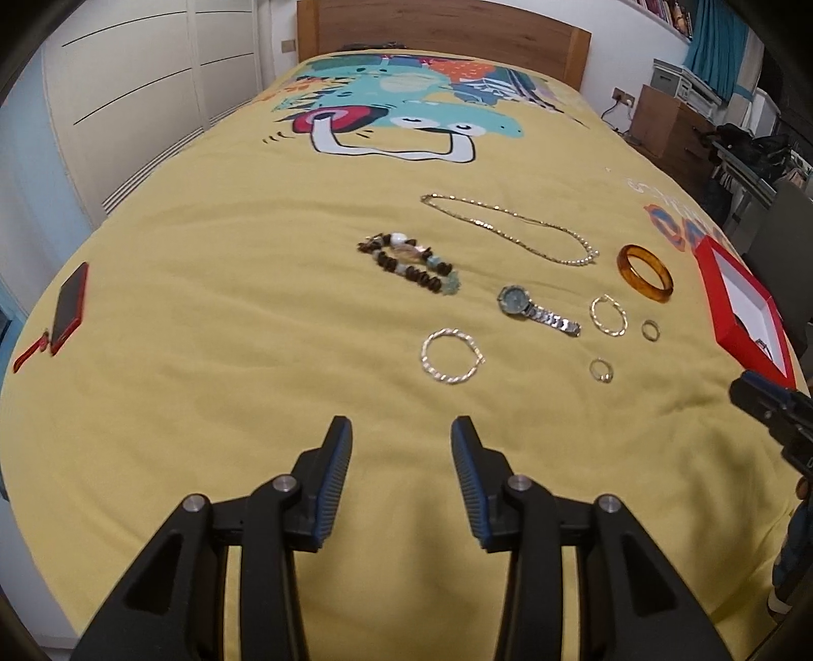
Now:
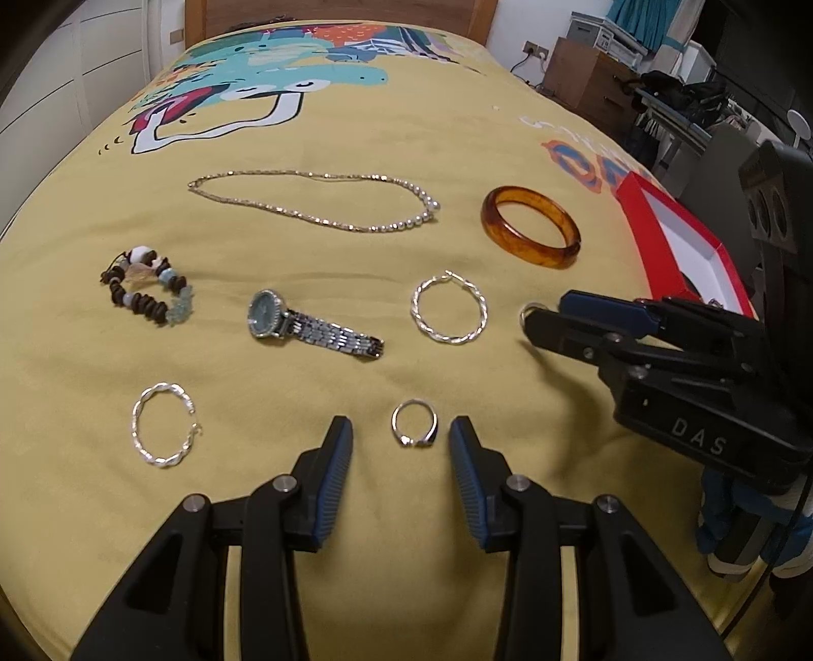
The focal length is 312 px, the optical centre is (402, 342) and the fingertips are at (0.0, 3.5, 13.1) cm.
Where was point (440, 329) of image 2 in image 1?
[605, 326]
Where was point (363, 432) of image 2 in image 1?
[577, 370]
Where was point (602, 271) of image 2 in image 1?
[685, 307]
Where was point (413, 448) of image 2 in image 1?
[602, 381]
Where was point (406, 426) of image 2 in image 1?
[596, 371]
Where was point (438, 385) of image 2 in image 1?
[608, 354]
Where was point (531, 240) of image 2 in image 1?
[646, 282]
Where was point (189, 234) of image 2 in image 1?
[439, 234]
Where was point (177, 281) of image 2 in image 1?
[446, 266]
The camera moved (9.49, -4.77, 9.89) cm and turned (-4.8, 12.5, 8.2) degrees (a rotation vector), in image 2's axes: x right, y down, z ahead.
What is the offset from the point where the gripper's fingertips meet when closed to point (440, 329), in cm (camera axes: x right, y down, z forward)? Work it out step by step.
Match in image 1: (605, 326)
Lens distortion: too large to triangulate
Estimated depth: about 14.8 cm
Right of the camera = (x - centre x) * depth / focal length = (440 - 402) * 14.8 / 312 = 1.8 cm
Down from the camera = (y - centre y) * depth / focal length = (329 - 342) * 14.8 / 312 = -0.6 cm
From the fingertips = (right, down, depth) - fingertips = (1.8, -0.6, 14.8) - (0.0, 3.5, 13.1) = (1.8, -4.1, 1.7) cm
Between the fingers? no
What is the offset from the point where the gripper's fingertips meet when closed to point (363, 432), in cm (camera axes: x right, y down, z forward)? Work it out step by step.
Match in image 1: (577, 370)
Lens distortion: too large to triangulate
Estimated depth: about 12.1 cm
Right of the camera = (x - centre x) * depth / focal length = (363 - 402) * 12.1 / 312 = -1.5 cm
Down from the camera = (y - centre y) * depth / focal length = (432 - 342) * 12.1 / 312 = 3.5 cm
From the fingertips = (right, down, depth) - fingertips = (-1.5, 3.5, 12.1) - (0.0, 3.5, 13.1) = (-1.5, 0.0, -1.0) cm
Between the fingers? yes
